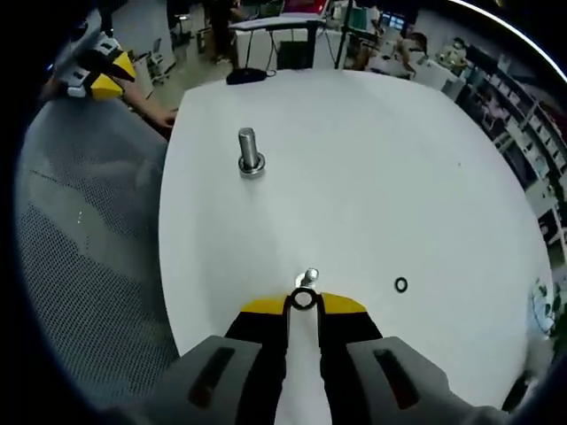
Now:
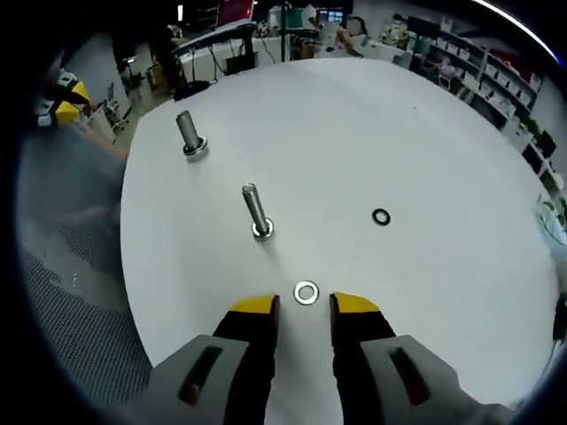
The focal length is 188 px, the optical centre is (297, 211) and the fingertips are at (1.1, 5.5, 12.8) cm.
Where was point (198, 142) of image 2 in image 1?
[256, 160]
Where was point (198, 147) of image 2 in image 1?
[256, 167]
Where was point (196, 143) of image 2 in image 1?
[254, 162]
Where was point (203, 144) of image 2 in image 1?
[260, 165]
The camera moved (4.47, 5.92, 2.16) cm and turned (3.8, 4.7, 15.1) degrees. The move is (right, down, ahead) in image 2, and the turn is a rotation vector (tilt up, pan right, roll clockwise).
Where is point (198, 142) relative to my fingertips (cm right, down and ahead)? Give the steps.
Same point in image 1: (256, 160)
Lens distortion: too large to triangulate
Depth by eye ≈ 21.4 cm
Right of the camera ≈ -13.2 cm
Down from the camera ≈ -9.4 cm
From the fingertips = (right, down, depth) − fingertips = (-13.2, -9.4, 21.4) − (1.1, 5.5, 12.8) = (-14.3, -14.9, 8.6) cm
Would closing now pinch that exact spot? no
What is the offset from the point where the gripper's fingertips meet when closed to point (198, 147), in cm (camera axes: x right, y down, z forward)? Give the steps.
Same point in image 1: (256, 167)
Lens distortion: too large to triangulate
Depth by eye ≈ 21.4 cm
Right of the camera ≈ -13.1 cm
Down from the camera ≈ -8.6 cm
From the fingertips = (right, down, depth) − fingertips = (-13.1, -8.6, 21.4) − (1.1, 5.5, 12.8) = (-14.2, -14.1, 8.6) cm
Would closing now pinch that exact spot? no
